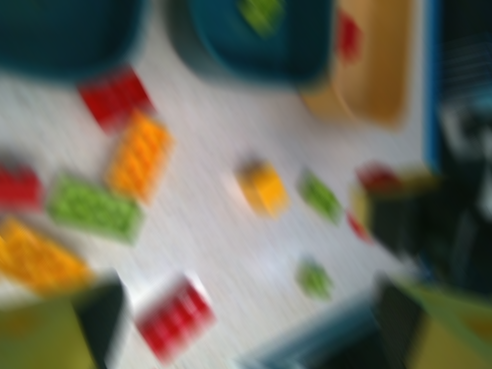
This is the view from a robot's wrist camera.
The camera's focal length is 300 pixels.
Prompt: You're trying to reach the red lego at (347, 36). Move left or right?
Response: right

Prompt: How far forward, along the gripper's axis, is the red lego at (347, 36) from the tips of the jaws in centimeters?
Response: around 35.2 centimeters

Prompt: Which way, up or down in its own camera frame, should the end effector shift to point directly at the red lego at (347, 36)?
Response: up

